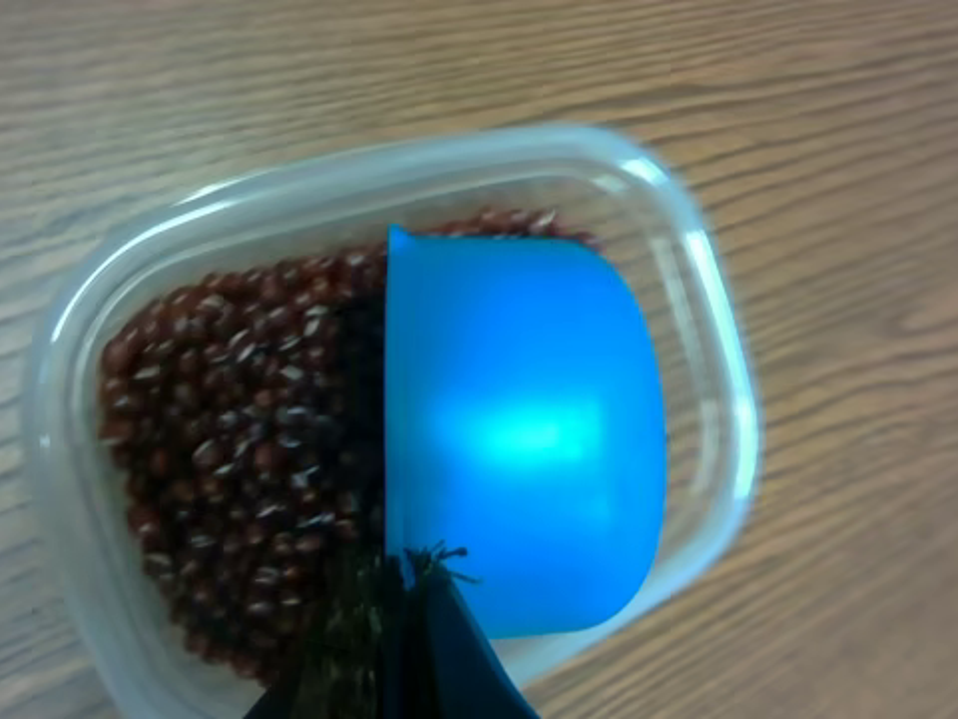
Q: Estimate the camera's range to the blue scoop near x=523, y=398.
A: In this image, the depth of the blue scoop near x=523, y=398 is roughly 10.7 centimeters.
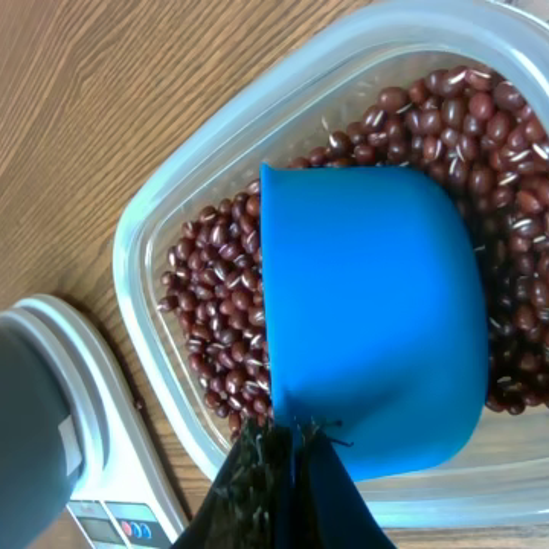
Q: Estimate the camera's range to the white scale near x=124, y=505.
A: In this image, the depth of the white scale near x=124, y=505 is roughly 34.8 centimeters.
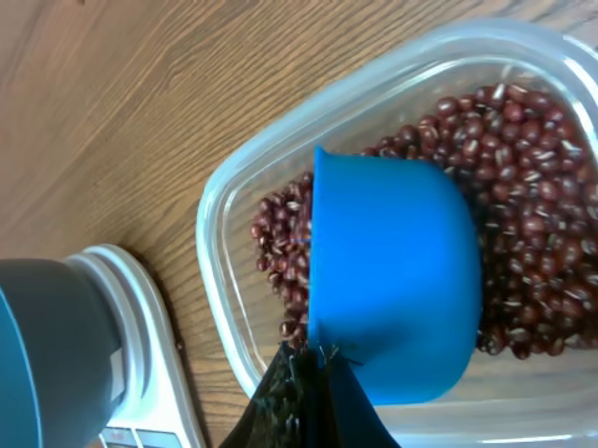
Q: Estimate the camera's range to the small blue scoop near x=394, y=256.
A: In this image, the depth of the small blue scoop near x=394, y=256 is roughly 10.8 centimeters.
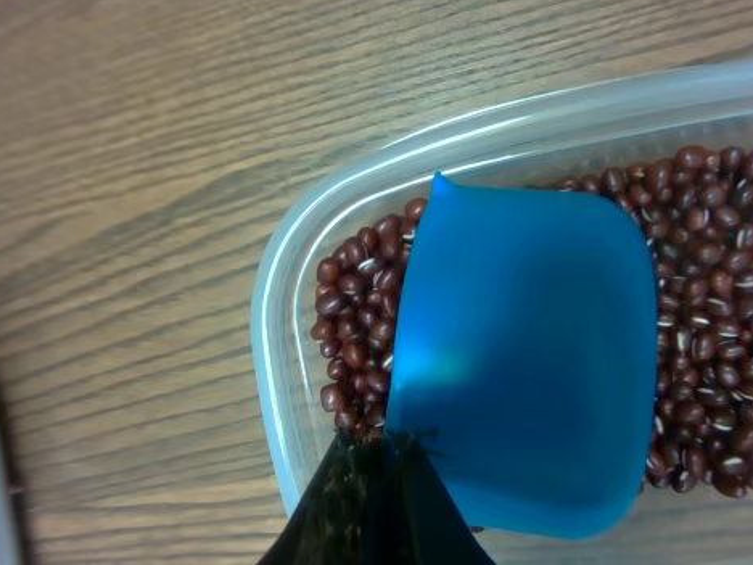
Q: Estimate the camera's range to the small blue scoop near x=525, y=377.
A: In this image, the depth of the small blue scoop near x=525, y=377 is roughly 10.2 centimeters.
